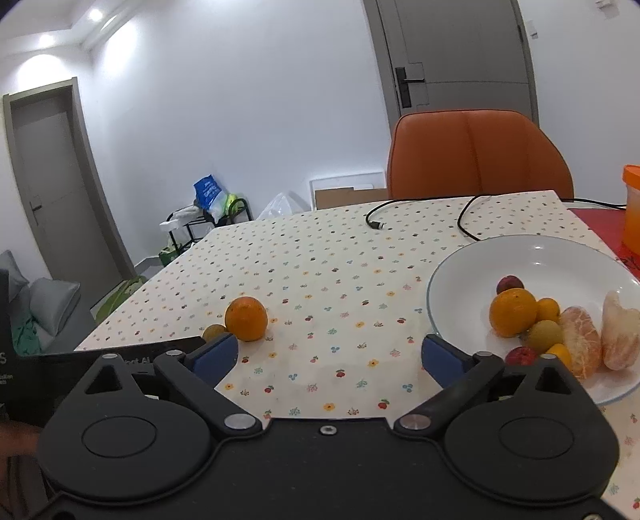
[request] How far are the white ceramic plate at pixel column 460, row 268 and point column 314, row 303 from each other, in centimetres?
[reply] Just about 14.6 centimetres.
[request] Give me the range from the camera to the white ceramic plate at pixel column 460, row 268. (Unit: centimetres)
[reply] It's about 24.5 centimetres away.
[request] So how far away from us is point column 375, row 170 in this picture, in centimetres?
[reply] About 164.0 centimetres.
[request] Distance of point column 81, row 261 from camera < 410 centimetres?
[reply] Yes
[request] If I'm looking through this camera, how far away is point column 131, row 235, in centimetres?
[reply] 232.8 centimetres.
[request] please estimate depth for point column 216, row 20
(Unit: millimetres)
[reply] 1305 millimetres from the camera.
